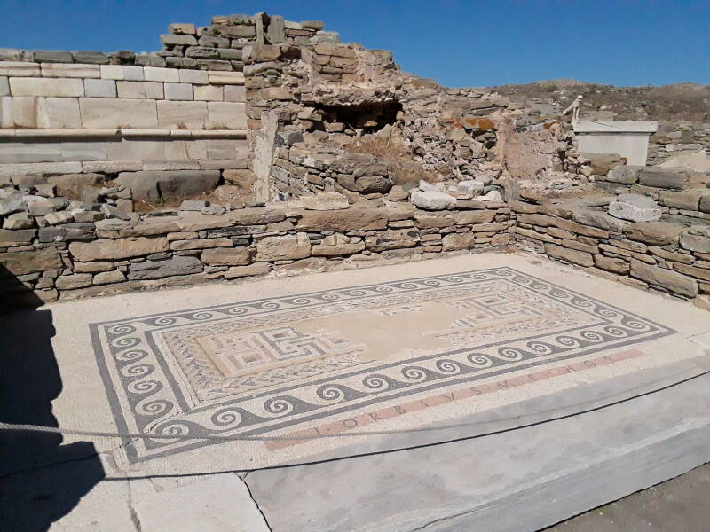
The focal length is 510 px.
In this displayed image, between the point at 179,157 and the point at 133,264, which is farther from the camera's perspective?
the point at 179,157

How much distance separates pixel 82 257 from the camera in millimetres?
4410

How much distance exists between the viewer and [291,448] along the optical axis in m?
2.51

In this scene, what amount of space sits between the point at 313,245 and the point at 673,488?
3.67m

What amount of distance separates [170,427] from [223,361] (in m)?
0.76

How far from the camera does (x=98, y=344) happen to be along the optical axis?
362cm

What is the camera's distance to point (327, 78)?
29.2 ft

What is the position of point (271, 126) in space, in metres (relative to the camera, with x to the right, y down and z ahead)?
(-1.48, -2.47, 9.02)

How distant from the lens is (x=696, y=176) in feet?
21.2

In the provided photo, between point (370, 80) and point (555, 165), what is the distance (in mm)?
3522

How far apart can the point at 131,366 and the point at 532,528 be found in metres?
2.52

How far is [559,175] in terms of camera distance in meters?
7.09

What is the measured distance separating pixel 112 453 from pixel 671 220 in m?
5.52

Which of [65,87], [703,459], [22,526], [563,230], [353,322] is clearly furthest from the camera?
[65,87]

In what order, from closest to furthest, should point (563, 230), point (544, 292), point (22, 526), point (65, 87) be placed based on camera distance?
point (22, 526) → point (544, 292) → point (563, 230) → point (65, 87)

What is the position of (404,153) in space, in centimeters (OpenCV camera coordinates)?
(81, -185, 841)

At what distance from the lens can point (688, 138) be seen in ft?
50.8

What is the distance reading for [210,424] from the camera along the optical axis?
8.89 ft

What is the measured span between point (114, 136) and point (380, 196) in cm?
584

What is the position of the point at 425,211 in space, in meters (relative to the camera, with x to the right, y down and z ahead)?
(0.81, -0.63, 5.86)

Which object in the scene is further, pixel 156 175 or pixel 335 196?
pixel 156 175

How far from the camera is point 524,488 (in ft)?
7.37
